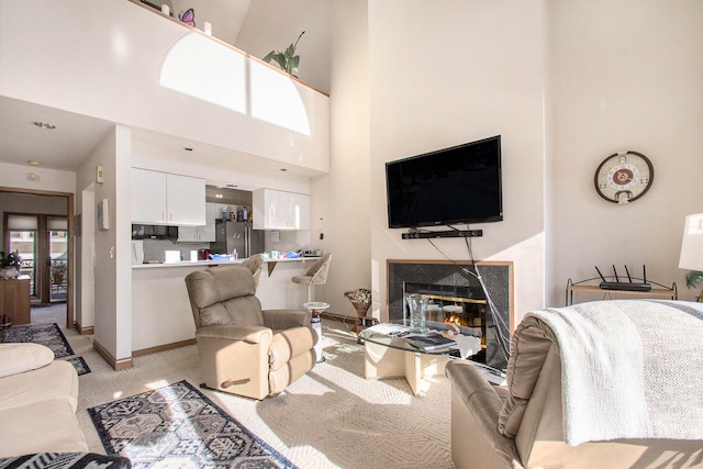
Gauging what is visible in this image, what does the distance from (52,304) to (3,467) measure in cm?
826

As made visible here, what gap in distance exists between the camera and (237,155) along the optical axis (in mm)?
4395

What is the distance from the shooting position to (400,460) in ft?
5.94

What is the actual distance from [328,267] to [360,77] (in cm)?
295

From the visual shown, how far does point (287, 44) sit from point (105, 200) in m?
4.39

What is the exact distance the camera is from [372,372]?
2.89 m

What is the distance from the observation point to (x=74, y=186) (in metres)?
4.96

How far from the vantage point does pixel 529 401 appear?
98 cm

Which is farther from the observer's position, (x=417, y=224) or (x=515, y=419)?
(x=417, y=224)

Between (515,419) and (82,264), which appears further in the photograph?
(82,264)

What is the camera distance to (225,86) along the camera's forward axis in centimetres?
400

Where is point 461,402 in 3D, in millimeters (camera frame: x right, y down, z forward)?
(506, 770, 1503)

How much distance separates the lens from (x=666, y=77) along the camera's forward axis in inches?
111

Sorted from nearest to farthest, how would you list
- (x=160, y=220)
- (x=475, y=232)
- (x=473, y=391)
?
(x=473, y=391) → (x=475, y=232) → (x=160, y=220)

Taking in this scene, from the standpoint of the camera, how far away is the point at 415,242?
12.1ft

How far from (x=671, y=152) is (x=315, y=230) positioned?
4.44 metres

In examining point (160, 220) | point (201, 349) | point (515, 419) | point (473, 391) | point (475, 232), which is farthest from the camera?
point (160, 220)

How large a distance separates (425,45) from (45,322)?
7034 millimetres

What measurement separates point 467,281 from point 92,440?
3.11 metres

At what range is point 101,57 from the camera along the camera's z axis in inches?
120

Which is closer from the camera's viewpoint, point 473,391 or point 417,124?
point 473,391

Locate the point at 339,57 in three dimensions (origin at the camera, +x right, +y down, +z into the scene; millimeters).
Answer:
(-187, -2863, 5312)

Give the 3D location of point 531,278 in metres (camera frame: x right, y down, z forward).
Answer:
(1.59, 0.39, 2.90)
